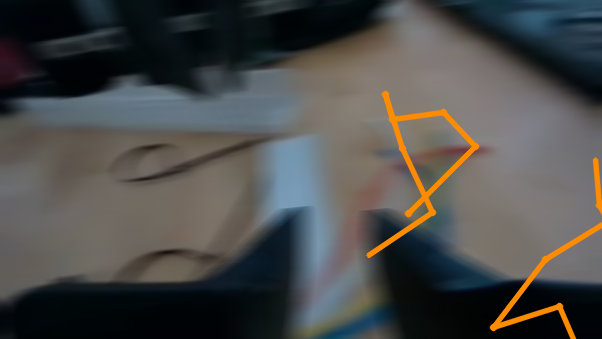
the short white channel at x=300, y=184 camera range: 28.0cm
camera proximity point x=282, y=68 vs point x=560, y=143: point x=560, y=143
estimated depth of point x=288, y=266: 7.4cm
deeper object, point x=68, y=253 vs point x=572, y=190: point x=68, y=253
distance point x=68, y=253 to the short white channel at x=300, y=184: 22.5cm
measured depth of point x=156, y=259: 25.7cm
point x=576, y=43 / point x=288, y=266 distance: 40.4cm
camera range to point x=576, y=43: 31.3cm
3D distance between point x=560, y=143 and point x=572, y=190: 5.0cm
